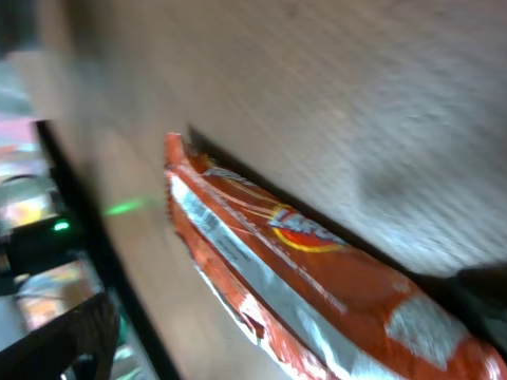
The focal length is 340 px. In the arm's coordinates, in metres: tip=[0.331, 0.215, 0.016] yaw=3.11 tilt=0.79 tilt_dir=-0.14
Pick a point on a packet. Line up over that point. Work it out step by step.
Packet: at (303, 263)
Spot straight below the gripper: (308, 294)
Gap right in the image ≈ -0.008 m
Gap up in the image ≈ 0.004 m
Image right, in the arm's axes = (cos(yaw), sin(yaw)) = (cos(3.11), sin(3.11)) = (-1.000, 0.032)
Image up, in the arm's axes = (-sin(yaw), cos(yaw)) = (-0.032, -1.000)
Move = gap right × image right + gap up × image up = -0.008 × (-1.000, 0.032) + 0.004 × (-0.032, -1.000) = (0.008, -0.004) m
Target = tip + move = (0.331, 0.215) + (0.008, -0.004) = (0.339, 0.211) m
Distance to move = √(0.008² + (-0.004)²) = 0.009 m
Already lined up (within 0.02 m)? 0.009 < 0.02, so yes
